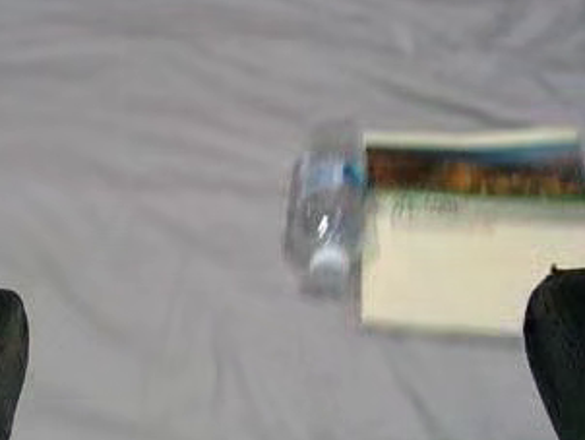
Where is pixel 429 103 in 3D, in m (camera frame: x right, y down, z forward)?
(0.138, -0.118, 0.823)

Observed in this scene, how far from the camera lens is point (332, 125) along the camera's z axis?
776 mm

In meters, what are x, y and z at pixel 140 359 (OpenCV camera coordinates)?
(-0.098, 0.090, 0.501)

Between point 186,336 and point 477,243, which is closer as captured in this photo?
point 186,336

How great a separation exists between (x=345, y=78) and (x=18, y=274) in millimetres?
438

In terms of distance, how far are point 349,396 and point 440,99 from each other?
42.7 cm

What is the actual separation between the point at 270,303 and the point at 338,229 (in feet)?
0.258

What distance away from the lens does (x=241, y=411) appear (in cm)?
47.6

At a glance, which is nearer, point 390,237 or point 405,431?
point 405,431

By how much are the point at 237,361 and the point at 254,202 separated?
0.588 feet

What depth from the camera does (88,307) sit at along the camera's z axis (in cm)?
53.7

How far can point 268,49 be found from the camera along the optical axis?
2.968 feet

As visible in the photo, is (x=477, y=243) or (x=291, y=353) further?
(x=477, y=243)

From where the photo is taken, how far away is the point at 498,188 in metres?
0.685

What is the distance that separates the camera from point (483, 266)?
59.6cm

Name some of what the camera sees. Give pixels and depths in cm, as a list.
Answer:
- bottle [328,200]: 60.1 cm

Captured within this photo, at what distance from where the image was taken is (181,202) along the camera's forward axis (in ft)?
2.117

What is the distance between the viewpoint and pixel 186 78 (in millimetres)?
841
